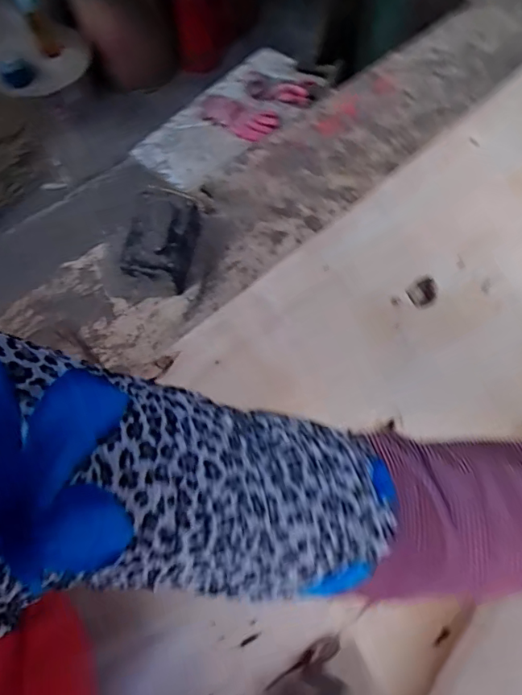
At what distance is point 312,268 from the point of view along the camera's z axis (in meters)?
0.650

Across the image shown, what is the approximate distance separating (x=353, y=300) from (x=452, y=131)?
289 millimetres

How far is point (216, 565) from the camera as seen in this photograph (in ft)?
0.680

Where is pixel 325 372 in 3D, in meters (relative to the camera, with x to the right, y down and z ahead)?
(0.078, 0.029, 0.612)

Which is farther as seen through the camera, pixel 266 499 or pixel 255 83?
pixel 255 83

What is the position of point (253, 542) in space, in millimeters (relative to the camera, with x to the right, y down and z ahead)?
(-3, 81, 212)

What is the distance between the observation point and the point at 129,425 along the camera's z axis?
0.620 feet

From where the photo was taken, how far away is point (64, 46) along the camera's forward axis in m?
2.036

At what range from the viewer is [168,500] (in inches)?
7.48

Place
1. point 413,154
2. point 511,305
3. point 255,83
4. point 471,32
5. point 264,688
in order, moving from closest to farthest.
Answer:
1. point 264,688
2. point 511,305
3. point 413,154
4. point 471,32
5. point 255,83

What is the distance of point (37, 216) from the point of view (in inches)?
75.91

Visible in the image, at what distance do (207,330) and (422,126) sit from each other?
1.450 ft

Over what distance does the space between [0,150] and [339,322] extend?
189.4 centimetres

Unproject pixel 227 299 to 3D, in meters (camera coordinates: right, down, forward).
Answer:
(-0.043, -0.061, 0.649)

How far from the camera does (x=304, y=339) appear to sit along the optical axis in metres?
0.627

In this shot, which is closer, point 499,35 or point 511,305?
point 511,305

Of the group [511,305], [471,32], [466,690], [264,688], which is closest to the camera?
[466,690]

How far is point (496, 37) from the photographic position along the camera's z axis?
2.634ft

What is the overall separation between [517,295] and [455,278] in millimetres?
74

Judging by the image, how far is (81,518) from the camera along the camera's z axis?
0.173m

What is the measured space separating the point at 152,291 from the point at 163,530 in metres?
0.496

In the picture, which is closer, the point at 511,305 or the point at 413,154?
the point at 511,305

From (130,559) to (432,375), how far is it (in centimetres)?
48.1
